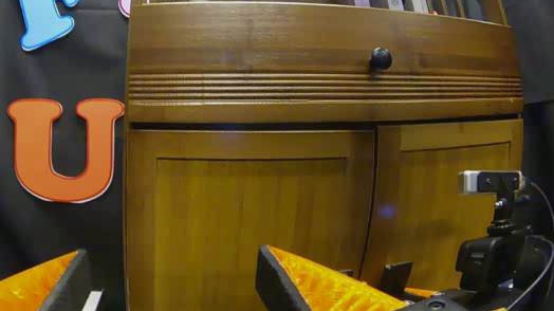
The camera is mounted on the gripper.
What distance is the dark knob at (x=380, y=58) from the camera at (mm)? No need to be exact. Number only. 330
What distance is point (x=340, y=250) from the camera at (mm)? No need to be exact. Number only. 360
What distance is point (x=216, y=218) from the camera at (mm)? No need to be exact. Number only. 324
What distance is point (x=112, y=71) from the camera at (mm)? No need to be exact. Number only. 678
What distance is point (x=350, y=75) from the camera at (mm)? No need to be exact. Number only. 335
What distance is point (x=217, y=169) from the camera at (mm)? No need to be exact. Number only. 317
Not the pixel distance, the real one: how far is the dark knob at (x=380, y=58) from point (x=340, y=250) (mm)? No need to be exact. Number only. 231
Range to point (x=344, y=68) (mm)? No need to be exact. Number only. 334
